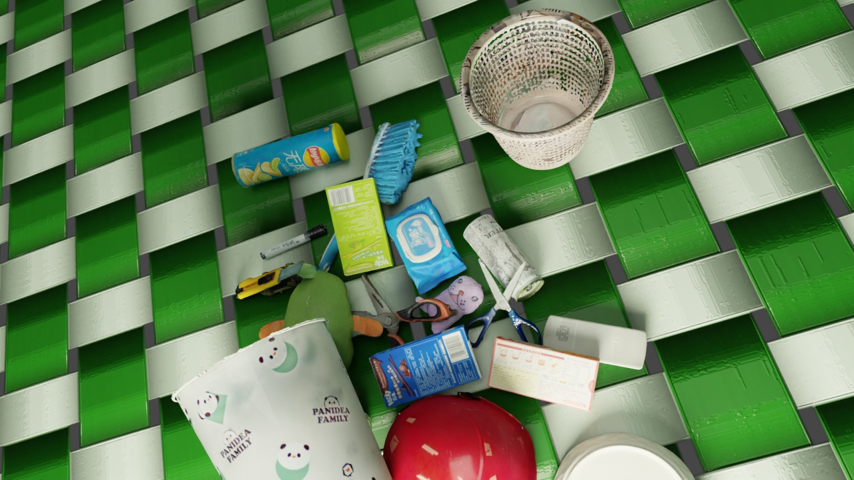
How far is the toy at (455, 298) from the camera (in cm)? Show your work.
Edge pixels: (431, 326), (481, 285)
Actual size across the line of sight ≈ 10.5 cm
Size in pixels = √((481 − 431)² + (326 − 285)²) = 65 px
Focal length ≈ 610 px
Depth = focal length × actual size ÷ size in pixels = 610 × 10.5 ÷ 65 = 98.5 cm
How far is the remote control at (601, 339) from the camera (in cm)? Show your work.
Edge pixels: (542, 333), (646, 351)
Actual size across the line of sight ≈ 15.9 cm
Size in pixels = √((646 − 542)² + (351 − 333)²) = 106 px
Depth = focal length × actual size ÷ size in pixels = 610 × 15.9 ÷ 106 = 91.5 cm
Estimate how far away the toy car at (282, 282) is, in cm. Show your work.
Edge pixels: (260, 293), (303, 263)
Actual size across the line of sight ≈ 9.4 cm
Size in pixels = √((303 − 260)² + (293 − 263)²) = 52 px
Depth = focal length × actual size ÷ size in pixels = 610 × 9.4 ÷ 52 = 110.3 cm
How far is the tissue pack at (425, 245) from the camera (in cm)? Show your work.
Edge pixels: (405, 208), (442, 282)
Actual size across the line of sight ≈ 13.9 cm
Size in pixels = √((442 − 405)² + (282 − 208)²) = 83 px
Depth = focal length × actual size ÷ size in pixels = 610 × 13.9 ÷ 83 = 102.2 cm
